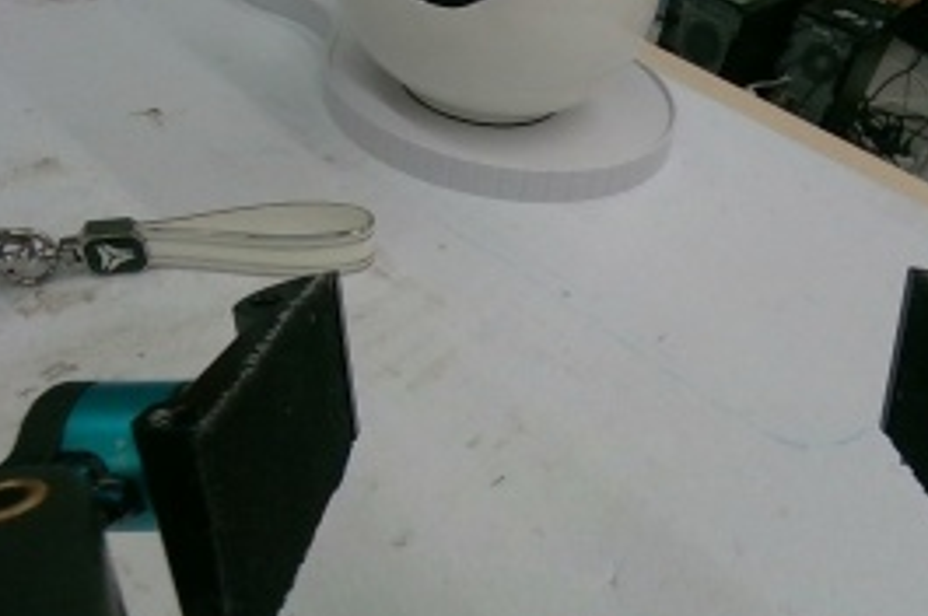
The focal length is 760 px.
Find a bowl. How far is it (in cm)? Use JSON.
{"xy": [495, 22], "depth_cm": 26.6}
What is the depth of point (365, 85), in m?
0.328
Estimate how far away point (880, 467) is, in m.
0.242
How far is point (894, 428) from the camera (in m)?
0.120
